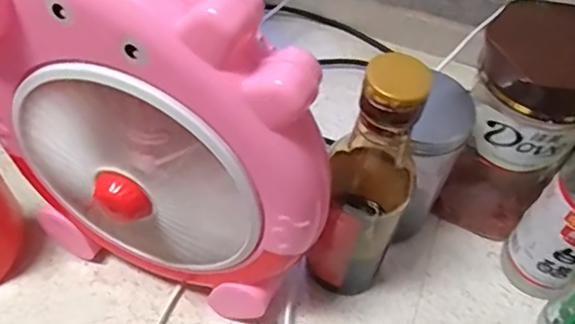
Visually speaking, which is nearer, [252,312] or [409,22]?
[252,312]

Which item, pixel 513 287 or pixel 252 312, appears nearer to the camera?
pixel 252 312

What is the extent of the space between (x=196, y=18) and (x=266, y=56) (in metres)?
0.05

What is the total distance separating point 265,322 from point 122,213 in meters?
0.17

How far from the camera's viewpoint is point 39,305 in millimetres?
472

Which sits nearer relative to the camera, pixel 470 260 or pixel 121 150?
pixel 121 150

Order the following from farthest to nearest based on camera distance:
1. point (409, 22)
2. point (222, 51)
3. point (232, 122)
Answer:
point (409, 22) → point (232, 122) → point (222, 51)

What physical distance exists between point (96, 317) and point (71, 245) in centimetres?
6.6

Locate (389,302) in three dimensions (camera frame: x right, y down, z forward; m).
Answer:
(0.091, 0.125, 0.490)

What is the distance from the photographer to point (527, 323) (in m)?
0.49

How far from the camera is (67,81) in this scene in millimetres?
333

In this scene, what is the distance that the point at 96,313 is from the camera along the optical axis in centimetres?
46.7

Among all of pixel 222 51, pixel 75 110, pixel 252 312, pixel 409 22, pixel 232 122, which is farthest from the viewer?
pixel 409 22

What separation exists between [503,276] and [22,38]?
1.474 ft

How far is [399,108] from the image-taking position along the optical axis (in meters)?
0.31

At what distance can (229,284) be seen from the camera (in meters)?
0.43

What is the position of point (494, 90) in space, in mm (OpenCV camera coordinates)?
(166, -57, 441)

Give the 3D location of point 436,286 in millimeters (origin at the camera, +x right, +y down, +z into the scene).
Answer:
(136, 114, 504)

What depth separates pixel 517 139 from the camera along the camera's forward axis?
448 mm

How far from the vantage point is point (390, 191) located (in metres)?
0.41

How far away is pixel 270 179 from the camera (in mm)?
335

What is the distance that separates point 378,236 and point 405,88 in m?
0.14

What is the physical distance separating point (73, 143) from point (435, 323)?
0.33m
